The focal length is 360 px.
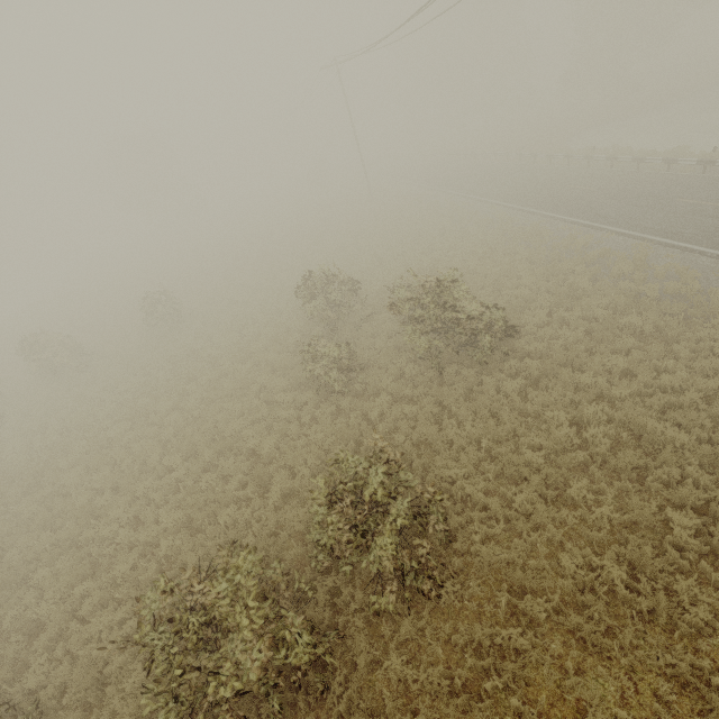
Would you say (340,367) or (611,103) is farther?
(611,103)

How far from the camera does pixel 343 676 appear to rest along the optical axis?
6.46m

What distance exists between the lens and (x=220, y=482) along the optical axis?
11.2 meters

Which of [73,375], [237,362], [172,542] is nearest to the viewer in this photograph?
[172,542]

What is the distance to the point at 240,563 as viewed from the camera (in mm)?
6297

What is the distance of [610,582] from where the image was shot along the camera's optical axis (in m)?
6.66

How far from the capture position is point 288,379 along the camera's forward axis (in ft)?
48.9

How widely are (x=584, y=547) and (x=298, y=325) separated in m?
14.7

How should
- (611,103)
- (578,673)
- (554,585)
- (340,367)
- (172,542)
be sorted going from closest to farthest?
1. (578,673)
2. (554,585)
3. (172,542)
4. (340,367)
5. (611,103)

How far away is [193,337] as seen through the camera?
2105 centimetres

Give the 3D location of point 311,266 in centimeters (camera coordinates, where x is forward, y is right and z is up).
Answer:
(2570, -341, 663)

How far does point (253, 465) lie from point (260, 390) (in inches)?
167

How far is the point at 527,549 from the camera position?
25.0 ft

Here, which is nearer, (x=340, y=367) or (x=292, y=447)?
(x=292, y=447)

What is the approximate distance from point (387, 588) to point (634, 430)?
278 inches

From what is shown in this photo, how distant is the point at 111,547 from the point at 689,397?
633 inches

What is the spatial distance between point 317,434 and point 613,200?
67.5 feet

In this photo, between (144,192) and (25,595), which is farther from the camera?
(144,192)

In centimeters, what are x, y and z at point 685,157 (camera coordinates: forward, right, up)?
(2195, 1993, 1231)

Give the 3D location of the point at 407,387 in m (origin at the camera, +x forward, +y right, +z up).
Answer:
(12.52, 1.66, -0.96)

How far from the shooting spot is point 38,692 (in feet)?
26.2
